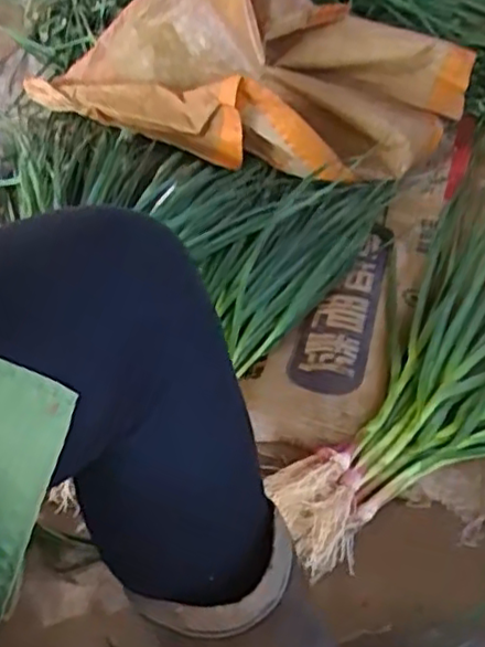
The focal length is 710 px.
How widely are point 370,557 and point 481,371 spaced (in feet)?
0.769

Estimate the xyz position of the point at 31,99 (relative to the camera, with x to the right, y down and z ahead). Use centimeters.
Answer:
(-37.7, -39.9, 125.6)

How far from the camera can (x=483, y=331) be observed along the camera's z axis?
0.820 metres

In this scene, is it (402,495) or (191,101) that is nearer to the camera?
(402,495)

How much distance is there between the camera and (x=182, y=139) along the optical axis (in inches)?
43.43

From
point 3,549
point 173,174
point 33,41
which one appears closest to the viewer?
point 3,549

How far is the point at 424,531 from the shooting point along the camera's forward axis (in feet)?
2.398

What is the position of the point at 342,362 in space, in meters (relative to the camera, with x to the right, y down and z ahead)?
(0.117, 0.046, 0.841)

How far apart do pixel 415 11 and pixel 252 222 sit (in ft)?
1.841

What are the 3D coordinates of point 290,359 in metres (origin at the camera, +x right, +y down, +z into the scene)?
(0.057, 0.043, 0.855)

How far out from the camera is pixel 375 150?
3.555ft

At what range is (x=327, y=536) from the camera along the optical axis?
68.8cm

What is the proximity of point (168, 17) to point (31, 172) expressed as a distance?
423mm

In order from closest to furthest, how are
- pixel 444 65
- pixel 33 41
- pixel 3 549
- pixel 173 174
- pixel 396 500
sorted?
1. pixel 3 549
2. pixel 396 500
3. pixel 173 174
4. pixel 444 65
5. pixel 33 41

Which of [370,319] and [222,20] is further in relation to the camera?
[222,20]

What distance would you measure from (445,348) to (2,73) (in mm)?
1032

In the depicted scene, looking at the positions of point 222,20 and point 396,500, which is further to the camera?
point 222,20

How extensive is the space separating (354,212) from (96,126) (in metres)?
0.467

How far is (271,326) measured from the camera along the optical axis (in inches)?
34.47

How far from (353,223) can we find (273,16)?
37.4 centimetres

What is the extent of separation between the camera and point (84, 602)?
2.246 feet

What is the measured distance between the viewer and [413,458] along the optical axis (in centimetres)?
75.2

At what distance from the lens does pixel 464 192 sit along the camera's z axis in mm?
1045
